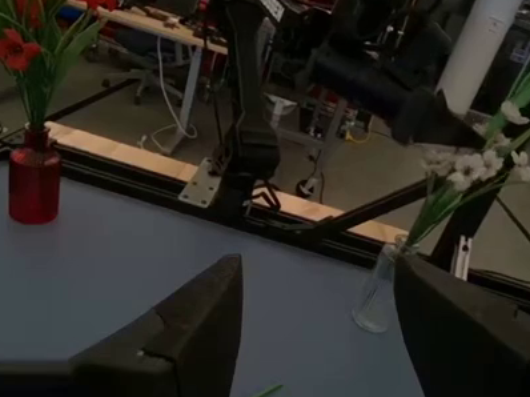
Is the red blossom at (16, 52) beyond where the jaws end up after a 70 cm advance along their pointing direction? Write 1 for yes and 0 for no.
0
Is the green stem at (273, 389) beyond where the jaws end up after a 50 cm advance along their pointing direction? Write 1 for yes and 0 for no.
0
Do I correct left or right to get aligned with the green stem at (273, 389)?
Going by the photo, left.
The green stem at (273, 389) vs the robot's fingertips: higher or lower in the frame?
The green stem at (273, 389) is lower in the frame.
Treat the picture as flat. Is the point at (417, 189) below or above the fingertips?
The point at (417, 189) appears above the fingertips in the picture.
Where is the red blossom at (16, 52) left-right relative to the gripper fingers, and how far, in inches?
9.6 in left, more or less.
